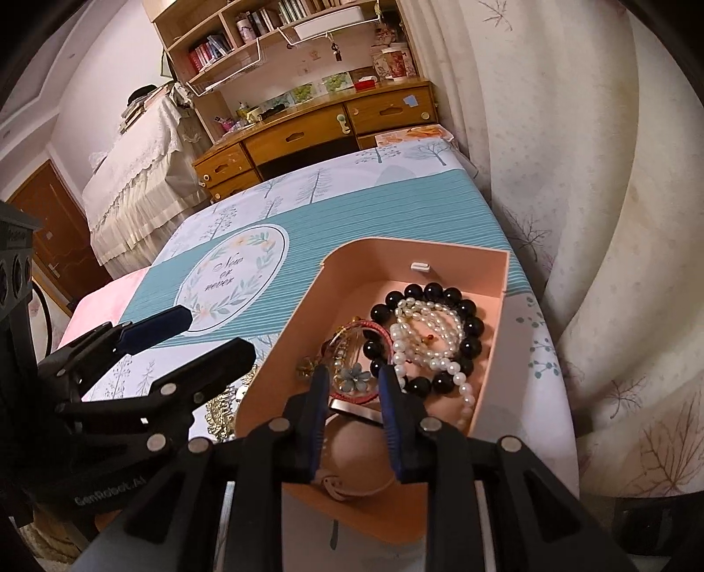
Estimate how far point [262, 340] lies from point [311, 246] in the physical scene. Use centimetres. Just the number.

12.9

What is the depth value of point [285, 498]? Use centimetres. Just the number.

14.3

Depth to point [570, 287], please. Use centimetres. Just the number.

20.7

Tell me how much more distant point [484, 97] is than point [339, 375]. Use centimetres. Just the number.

9.8

